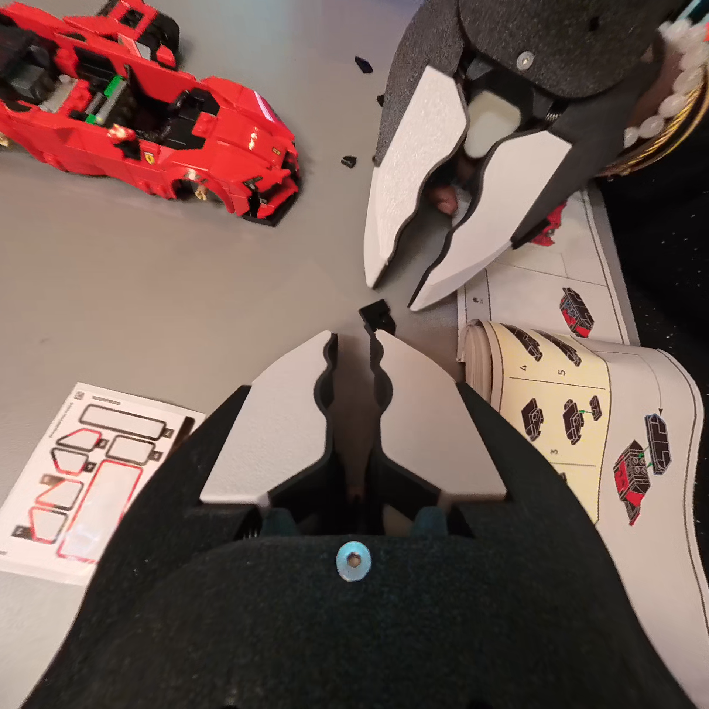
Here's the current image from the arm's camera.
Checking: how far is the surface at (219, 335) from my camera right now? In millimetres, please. 145
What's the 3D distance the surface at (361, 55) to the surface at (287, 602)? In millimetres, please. 336
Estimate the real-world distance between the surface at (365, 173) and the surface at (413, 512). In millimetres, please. 204
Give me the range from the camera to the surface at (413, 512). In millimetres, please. 71
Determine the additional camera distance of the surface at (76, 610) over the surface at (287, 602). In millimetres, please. 58
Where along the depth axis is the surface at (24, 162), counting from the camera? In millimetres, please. 149
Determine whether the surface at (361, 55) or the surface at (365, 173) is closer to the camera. surface at (365, 173)
